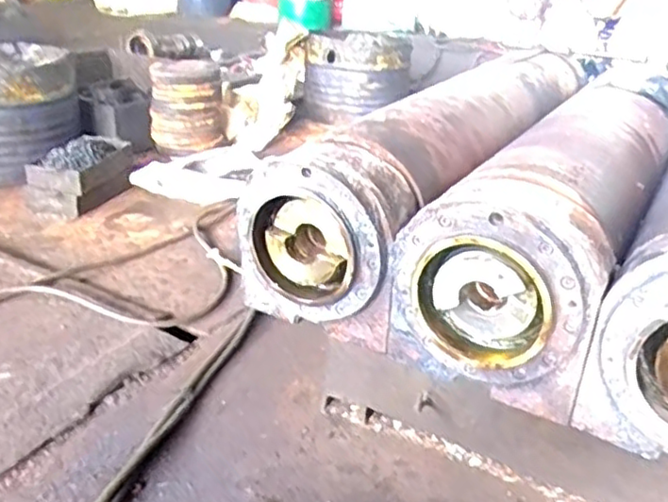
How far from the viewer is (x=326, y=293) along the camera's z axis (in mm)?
826

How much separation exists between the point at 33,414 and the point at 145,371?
22.1cm

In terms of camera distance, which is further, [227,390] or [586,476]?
[227,390]

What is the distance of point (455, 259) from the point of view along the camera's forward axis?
706 millimetres

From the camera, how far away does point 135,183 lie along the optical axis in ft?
7.022

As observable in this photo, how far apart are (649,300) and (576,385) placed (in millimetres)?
141

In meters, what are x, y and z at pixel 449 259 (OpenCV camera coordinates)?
(0.122, 0.008, 0.710)

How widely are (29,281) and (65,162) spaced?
52.8 cm

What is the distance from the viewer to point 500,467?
1235 mm

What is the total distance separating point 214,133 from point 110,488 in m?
1.470

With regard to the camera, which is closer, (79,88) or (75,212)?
(75,212)

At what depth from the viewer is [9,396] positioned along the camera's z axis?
4.219ft

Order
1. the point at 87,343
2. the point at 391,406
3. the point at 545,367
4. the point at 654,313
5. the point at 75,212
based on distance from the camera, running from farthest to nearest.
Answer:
1. the point at 75,212
2. the point at 87,343
3. the point at 391,406
4. the point at 545,367
5. the point at 654,313

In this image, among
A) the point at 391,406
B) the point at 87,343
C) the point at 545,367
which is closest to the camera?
the point at 545,367

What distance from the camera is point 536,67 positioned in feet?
4.391

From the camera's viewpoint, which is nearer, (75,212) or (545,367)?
(545,367)

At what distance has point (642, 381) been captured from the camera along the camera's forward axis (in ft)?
2.139

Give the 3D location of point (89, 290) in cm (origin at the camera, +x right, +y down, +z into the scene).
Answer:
(-59.4, 9.5, 163.5)

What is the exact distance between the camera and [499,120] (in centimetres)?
110.4

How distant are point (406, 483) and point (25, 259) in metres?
1.107

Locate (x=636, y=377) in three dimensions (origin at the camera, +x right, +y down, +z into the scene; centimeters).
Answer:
(29.3, 12.3, 65.4)

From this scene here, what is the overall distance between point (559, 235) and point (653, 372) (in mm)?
156

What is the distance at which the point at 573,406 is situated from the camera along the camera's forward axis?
0.726 meters
